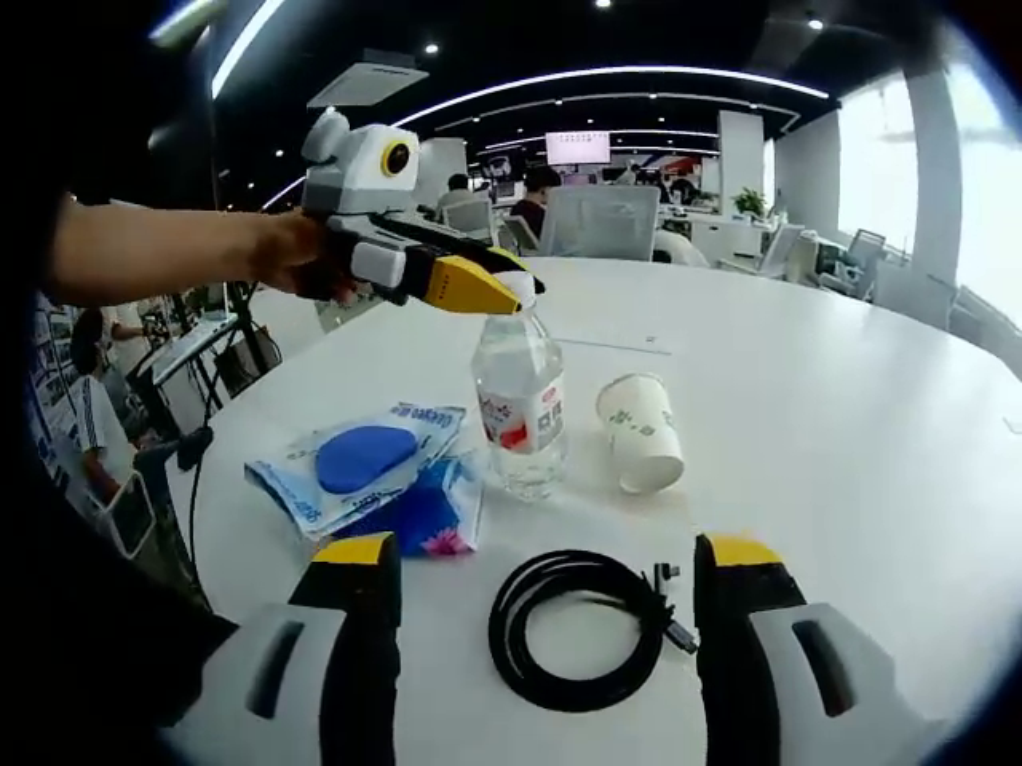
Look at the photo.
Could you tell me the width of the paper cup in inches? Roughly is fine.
roughly 2 in
